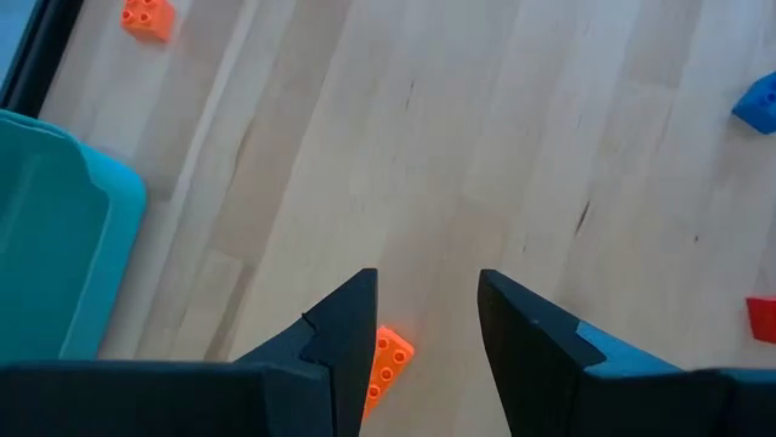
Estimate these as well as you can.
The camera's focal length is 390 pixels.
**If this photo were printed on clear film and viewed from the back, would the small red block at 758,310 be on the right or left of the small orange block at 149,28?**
left

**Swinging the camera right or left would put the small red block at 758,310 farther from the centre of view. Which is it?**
left

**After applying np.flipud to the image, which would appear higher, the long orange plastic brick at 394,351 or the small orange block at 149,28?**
the long orange plastic brick

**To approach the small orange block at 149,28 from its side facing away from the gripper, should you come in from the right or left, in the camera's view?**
left

